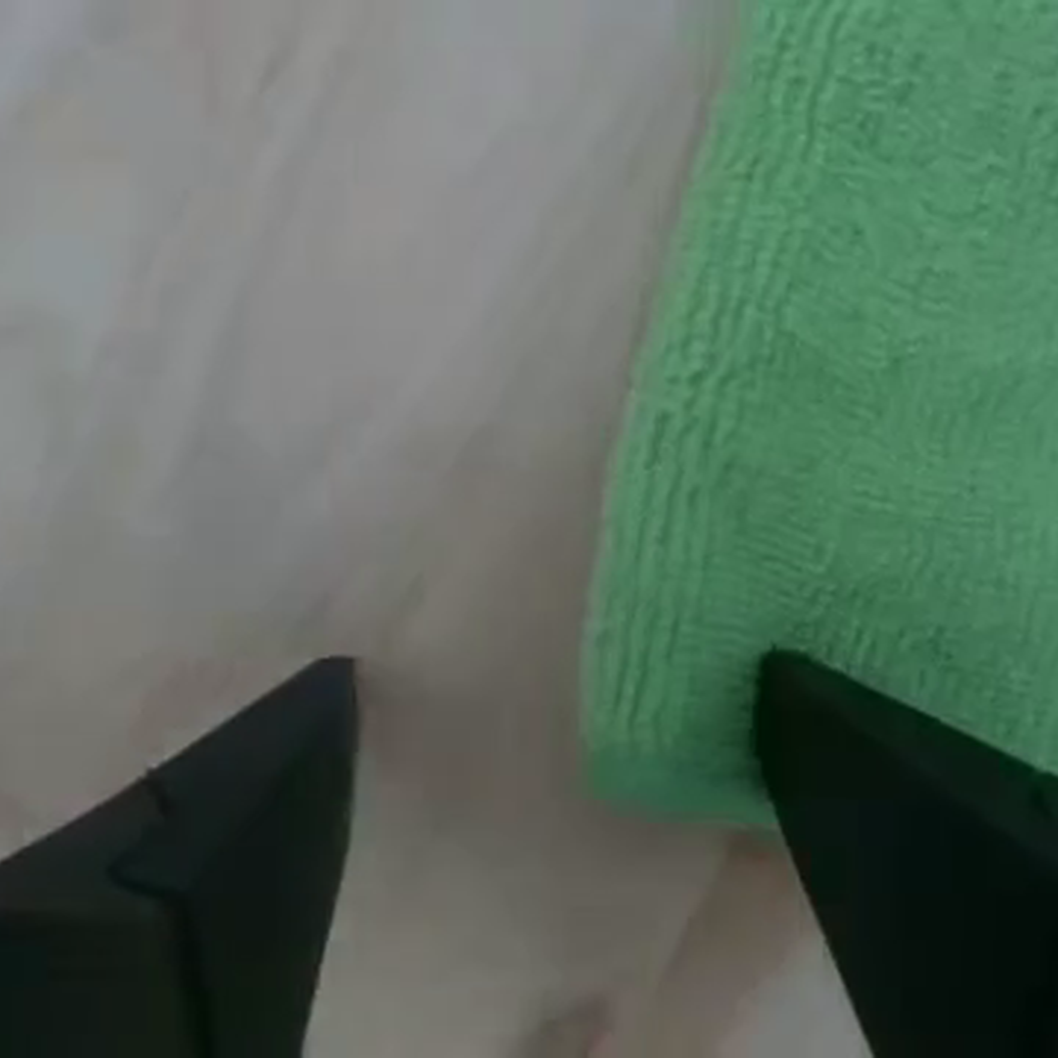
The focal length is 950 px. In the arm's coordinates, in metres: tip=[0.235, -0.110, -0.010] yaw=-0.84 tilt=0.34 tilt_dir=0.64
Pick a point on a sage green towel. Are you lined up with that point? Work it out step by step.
Sage green towel: at (1015, 454)
Where the gripper would land: (563, 700)
Offset right in the image ≈ 0.052 m
Offset up in the image ≈ 0.028 m
Image right, in the arm's axes = (cos(yaw), sin(yaw)) = (cos(-0.84), sin(-0.84)) = (0.667, -0.745)
Image up, in the arm's axes = (-sin(yaw), cos(yaw)) = (0.745, 0.667)
Move = offset right × image right + offset up × image up = 0.052 × (0.667, -0.745) + 0.028 × (0.745, 0.667) = (0.056, -0.020) m
New position = tip + move = (0.235, -0.110) + (0.056, -0.020) = (0.291, -0.130) m
Length of the move = √(0.056² + (-0.020)²) = 0.059 m
Lined up (within 0.02 m)? 0.059 ≥ 0.02, so no
